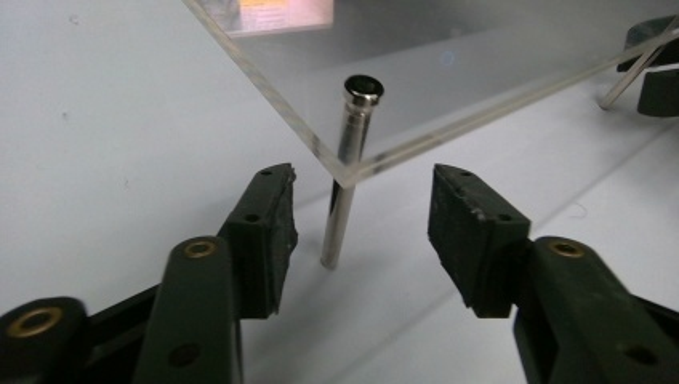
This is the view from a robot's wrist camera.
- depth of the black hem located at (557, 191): Black hem not found.
- pin pixel: (338, 213)
- pixel (44, 76) range from camera: 13.0 cm.
- pixel (466, 85) distance from viewpoint: 19.5 cm.
- the panel located at (449, 72) depth from viewpoint: 19.7 cm.
